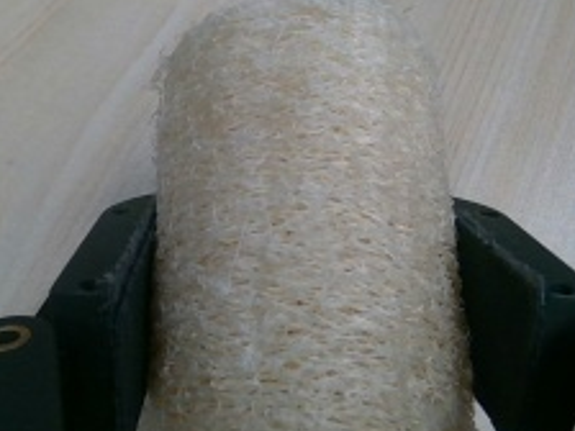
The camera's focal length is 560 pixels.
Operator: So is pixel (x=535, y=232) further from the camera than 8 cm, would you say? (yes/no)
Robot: yes
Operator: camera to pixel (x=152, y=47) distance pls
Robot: Its depth is about 14.4 cm.
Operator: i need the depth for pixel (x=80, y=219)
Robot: Depth: 12.4 cm.
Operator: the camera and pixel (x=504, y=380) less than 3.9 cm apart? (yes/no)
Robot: no
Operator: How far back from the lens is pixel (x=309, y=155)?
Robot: I'd estimate 6.4 cm.
